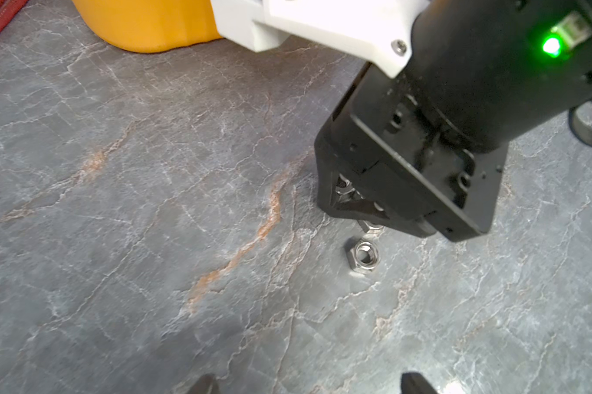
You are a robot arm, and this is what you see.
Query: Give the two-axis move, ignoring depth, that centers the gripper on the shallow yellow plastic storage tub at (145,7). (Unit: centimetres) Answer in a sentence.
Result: The end effector points straight at the shallow yellow plastic storage tub after shifting 9.9 cm left and 11.8 cm up.
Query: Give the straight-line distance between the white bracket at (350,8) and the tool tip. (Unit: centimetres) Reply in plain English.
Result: Straight-line range from the fingertips to the white bracket: 11.8 cm.
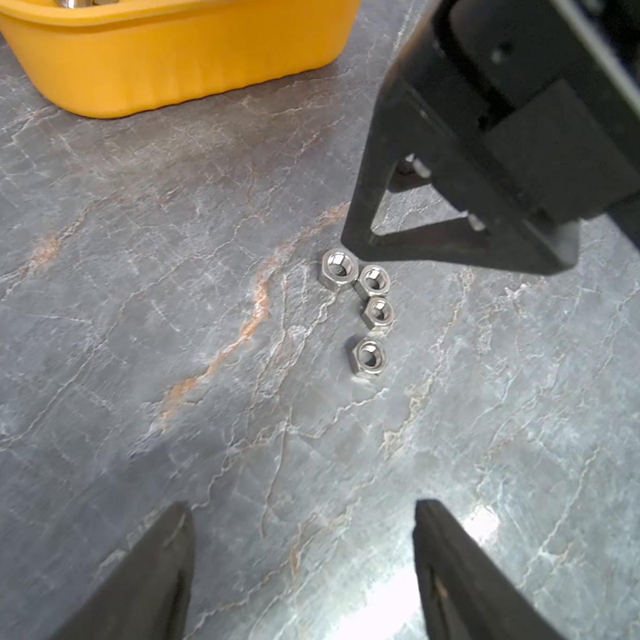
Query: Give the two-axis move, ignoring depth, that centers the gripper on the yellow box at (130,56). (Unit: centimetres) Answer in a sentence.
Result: The end effector points straight at the yellow box after shifting 8.9 cm left and 11.6 cm up.
